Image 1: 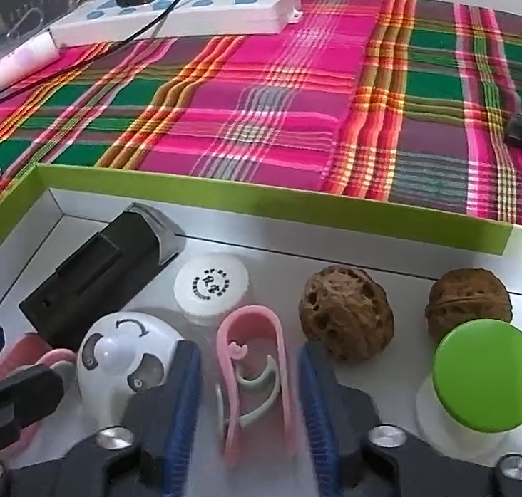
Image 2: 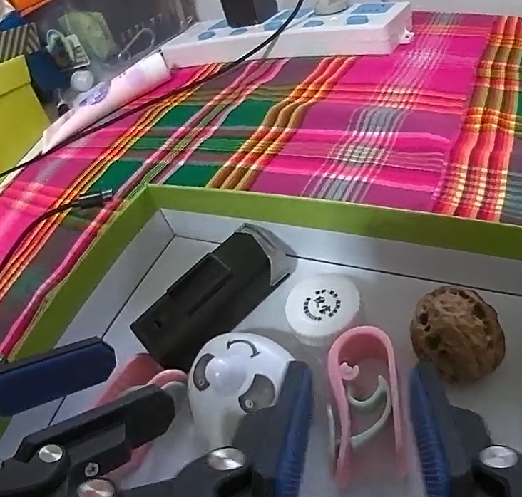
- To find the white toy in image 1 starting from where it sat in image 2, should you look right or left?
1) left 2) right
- 1
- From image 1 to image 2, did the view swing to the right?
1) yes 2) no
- 2
